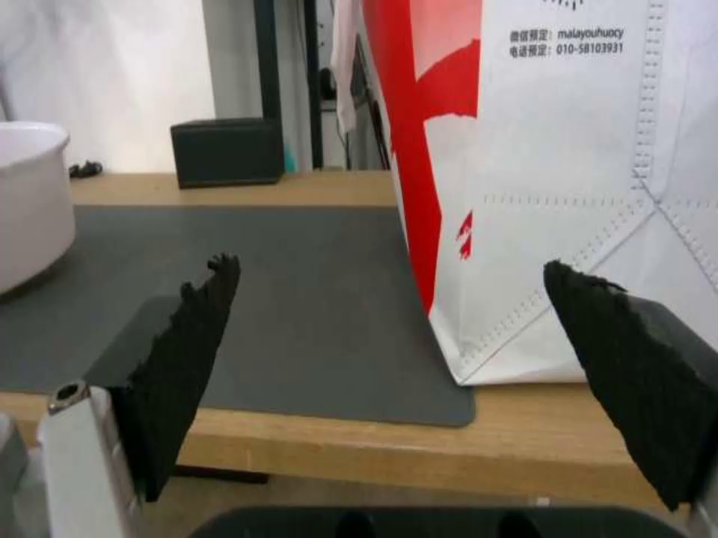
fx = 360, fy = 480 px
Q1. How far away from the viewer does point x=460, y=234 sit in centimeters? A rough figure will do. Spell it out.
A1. Twenty-five centimetres

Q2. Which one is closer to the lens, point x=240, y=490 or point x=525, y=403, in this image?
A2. Point x=525, y=403

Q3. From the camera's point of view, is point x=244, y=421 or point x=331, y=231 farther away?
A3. Point x=331, y=231

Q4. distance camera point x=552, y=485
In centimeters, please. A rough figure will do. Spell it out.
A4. Twenty-five centimetres

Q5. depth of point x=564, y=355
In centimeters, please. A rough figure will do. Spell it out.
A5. Twenty-six centimetres

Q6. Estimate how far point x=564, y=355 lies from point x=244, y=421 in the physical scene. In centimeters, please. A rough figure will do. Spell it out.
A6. Twenty-four centimetres

